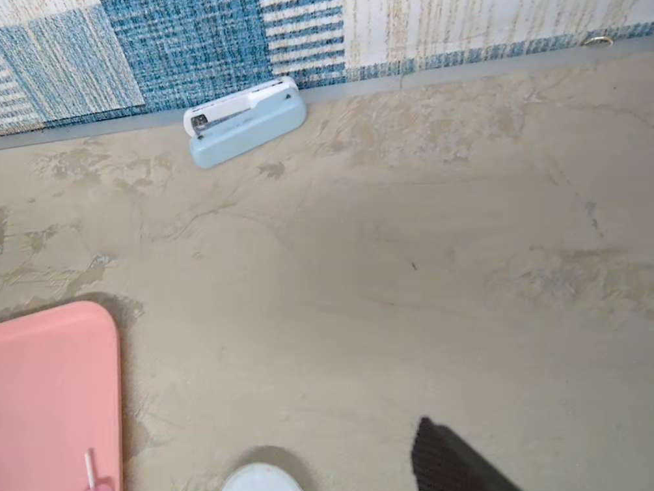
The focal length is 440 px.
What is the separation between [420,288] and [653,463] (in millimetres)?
127

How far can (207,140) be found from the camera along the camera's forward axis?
362 mm

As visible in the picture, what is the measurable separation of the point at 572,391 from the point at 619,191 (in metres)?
0.137

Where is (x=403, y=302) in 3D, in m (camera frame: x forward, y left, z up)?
(0.316, -0.045, -0.034)

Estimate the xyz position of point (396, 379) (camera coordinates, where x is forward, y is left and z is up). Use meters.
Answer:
(0.292, -0.037, -0.074)

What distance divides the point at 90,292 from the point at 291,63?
0.906 feet

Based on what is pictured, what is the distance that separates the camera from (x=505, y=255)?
331 mm

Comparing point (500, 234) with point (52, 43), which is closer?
point (500, 234)

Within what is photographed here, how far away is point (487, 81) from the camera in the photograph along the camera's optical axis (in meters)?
0.411

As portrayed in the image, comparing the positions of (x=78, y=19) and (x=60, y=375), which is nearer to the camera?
(x=60, y=375)

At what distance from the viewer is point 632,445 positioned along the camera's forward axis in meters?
0.278

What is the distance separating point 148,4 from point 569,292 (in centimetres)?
37.5

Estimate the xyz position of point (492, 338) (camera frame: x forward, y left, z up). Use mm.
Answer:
(304, -92, -50)

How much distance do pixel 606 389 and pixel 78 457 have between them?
12.11 inches

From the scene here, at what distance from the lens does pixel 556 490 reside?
0.267 metres

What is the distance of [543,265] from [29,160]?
17.98 inches

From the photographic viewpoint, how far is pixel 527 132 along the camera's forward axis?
38.1cm

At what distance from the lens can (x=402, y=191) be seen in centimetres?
36.0

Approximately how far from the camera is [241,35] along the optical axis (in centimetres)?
39.6

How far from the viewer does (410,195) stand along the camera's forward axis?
0.358 meters

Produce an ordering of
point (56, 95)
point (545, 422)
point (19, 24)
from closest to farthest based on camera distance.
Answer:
point (545, 422) → point (19, 24) → point (56, 95)

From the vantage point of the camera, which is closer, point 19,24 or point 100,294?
point 100,294

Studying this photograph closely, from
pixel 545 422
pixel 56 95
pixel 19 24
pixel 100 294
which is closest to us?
pixel 545 422
